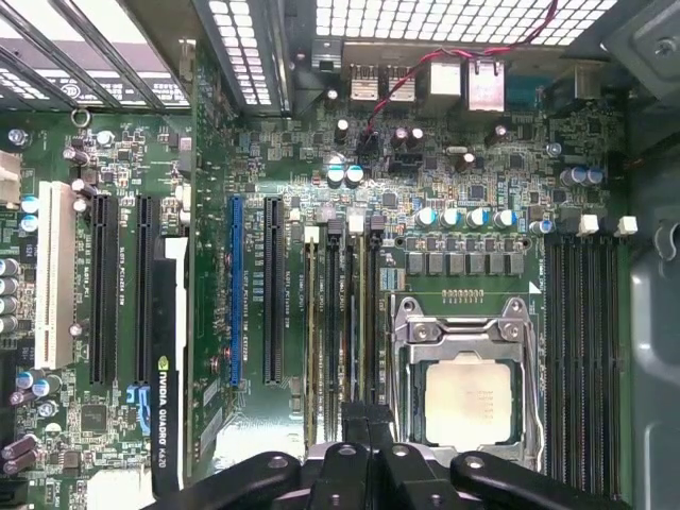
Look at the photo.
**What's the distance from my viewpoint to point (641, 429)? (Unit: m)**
Looks like 0.214 meters.

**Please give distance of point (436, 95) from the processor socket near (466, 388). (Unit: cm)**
The distance is about 14.0 centimeters.

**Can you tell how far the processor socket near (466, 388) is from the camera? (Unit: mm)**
It's about 206 millimeters away.

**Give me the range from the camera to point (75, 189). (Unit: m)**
It's 0.193 meters away.

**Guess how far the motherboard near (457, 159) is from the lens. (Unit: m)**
The camera is 0.217 meters from the motherboard near (457, 159).

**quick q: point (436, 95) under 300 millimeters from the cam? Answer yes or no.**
yes

